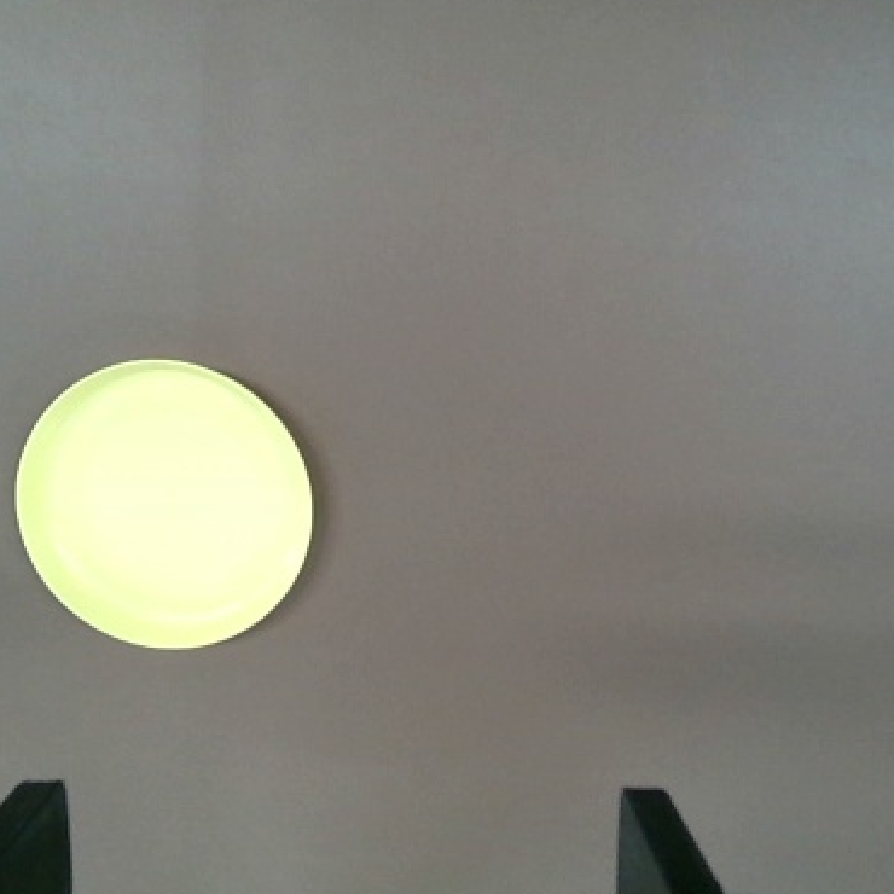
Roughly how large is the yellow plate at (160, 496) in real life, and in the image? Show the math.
True size ~ 18.3 cm
Edges: (18, 503), (310, 503)
Size in pixels = 310 - 18 = 292 px
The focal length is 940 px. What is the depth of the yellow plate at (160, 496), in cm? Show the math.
Depth = focal length * true size / size in pixels = 940 * 18.3 / 292 = 58.9 cm
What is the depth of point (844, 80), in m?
0.542
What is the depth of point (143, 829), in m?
0.643
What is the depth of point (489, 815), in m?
0.636
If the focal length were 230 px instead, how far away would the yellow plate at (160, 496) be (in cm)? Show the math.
Depth = focal length * true size / size in pixels = 230 * 18.3 / 292 = 14.4 cm
